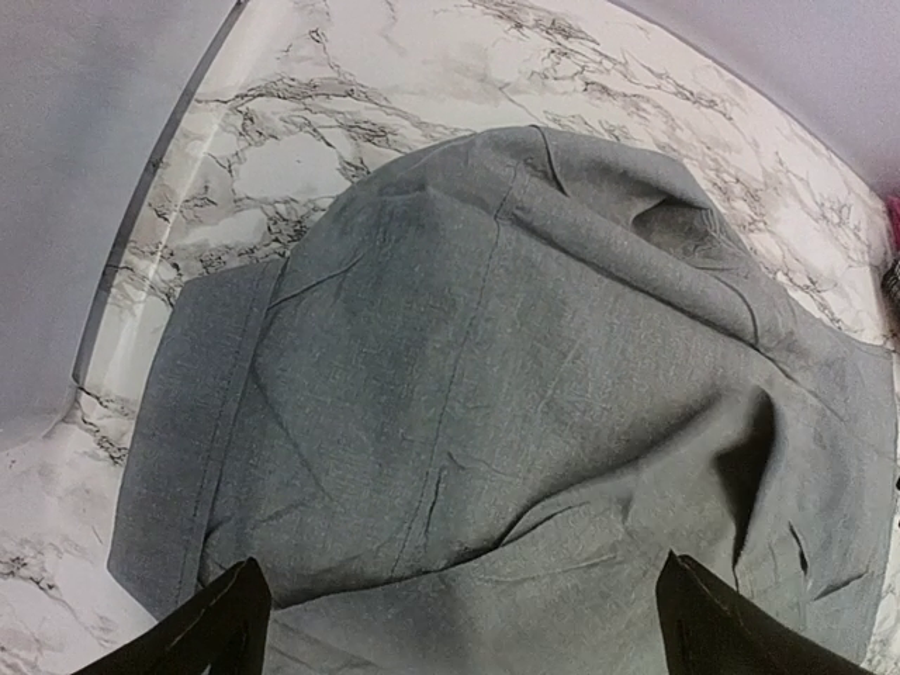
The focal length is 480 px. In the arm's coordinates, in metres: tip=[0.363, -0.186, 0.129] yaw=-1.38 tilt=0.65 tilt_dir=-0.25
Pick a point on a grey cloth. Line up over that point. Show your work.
Grey cloth: pixel (521, 378)
Where the gripper would land: (389, 511)
Offset right in the picture ~ 0.063 m
Offset up in the picture ~ 0.056 m
Picture right, in the arm's axes = (cos(yaw), sin(yaw)) = (cos(-1.38), sin(-1.38)) = (0.190, -0.982)
Picture up, in the arm's axes = (-sin(yaw), cos(yaw)) = (0.982, 0.190)
Move = offset right * picture right + offset up * picture up = 0.063 * (0.190, -0.982) + 0.056 * (0.982, 0.190) = (0.067, -0.051) m
Target = tip + move = (0.363, -0.186) + (0.067, -0.051) = (0.430, -0.237) m
Distance to move = sqrt(0.067**2 + (-0.051)**2) = 0.084 m
Lined up already (within 0.02 m)? 0.084 >= 0.02, so no
